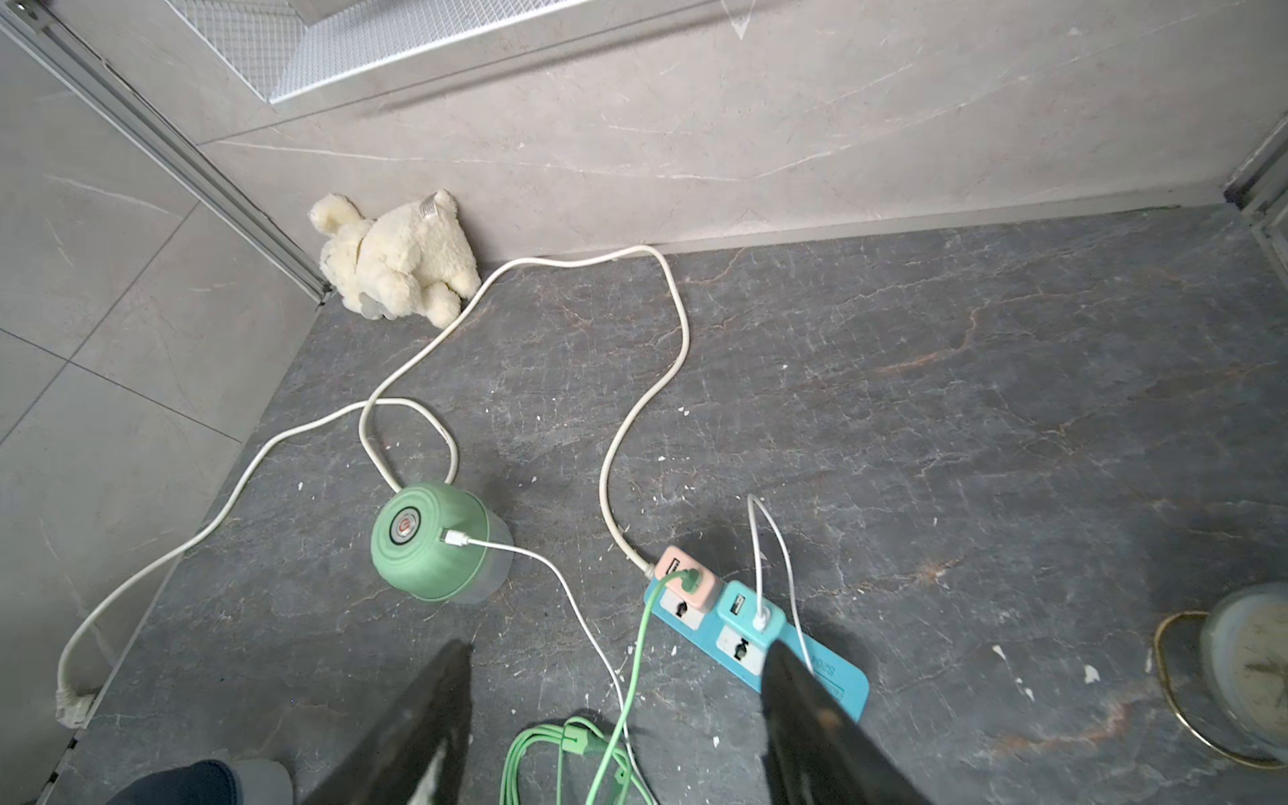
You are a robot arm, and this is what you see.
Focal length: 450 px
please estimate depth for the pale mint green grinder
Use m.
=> 0.343 metres
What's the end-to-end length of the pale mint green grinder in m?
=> 0.120 metres
